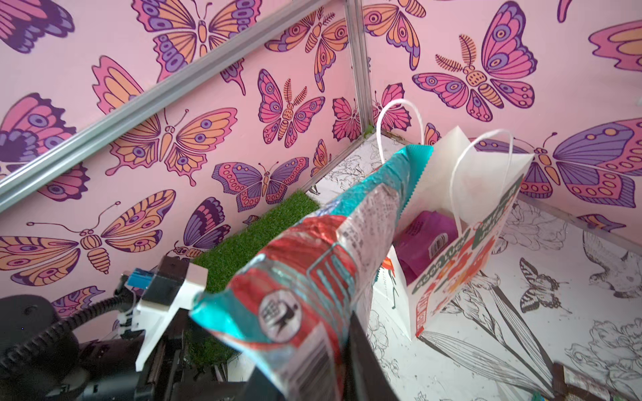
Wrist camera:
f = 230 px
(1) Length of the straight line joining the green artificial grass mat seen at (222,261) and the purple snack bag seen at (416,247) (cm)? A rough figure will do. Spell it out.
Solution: Forty-nine centimetres
